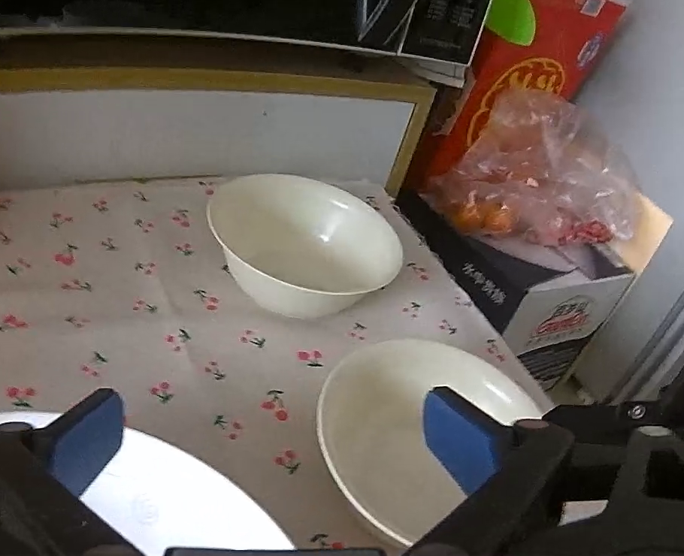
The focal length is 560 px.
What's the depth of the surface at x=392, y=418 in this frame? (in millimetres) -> ~275 mm
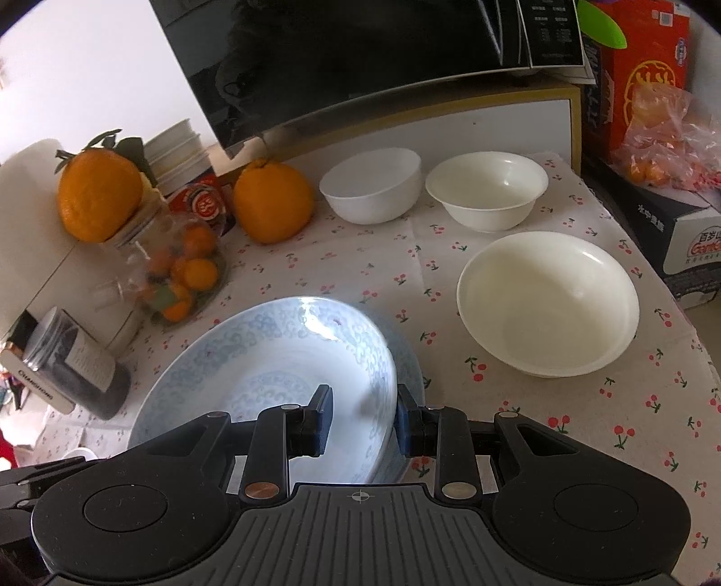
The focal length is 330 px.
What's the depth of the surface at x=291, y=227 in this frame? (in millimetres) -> ~366 mm
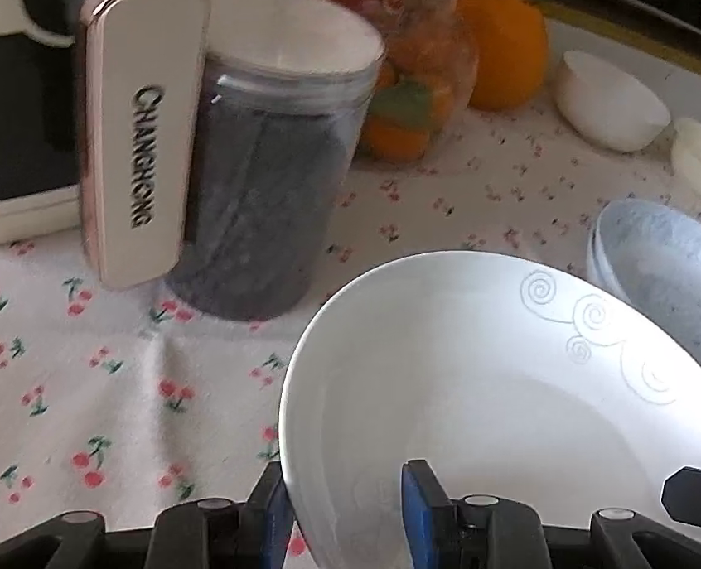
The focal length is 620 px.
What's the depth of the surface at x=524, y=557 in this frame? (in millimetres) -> ~80 mm
